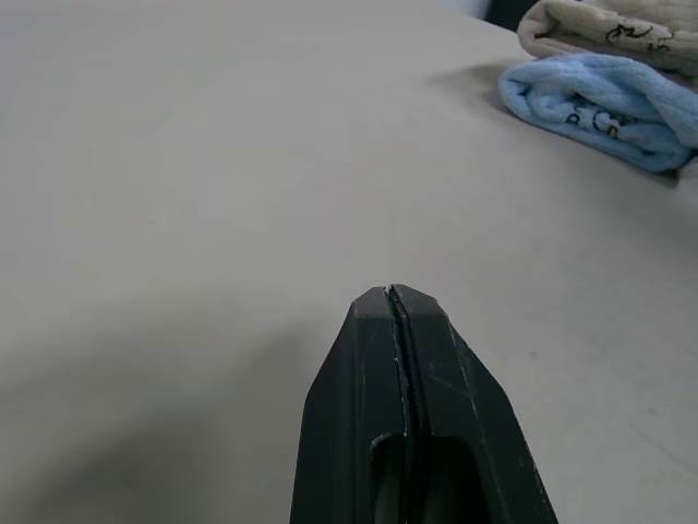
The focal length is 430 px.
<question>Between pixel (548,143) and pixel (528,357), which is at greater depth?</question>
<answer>pixel (548,143)</answer>
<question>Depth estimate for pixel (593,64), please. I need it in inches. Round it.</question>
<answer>12</answer>
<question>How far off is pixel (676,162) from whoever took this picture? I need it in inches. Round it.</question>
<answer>11</answer>
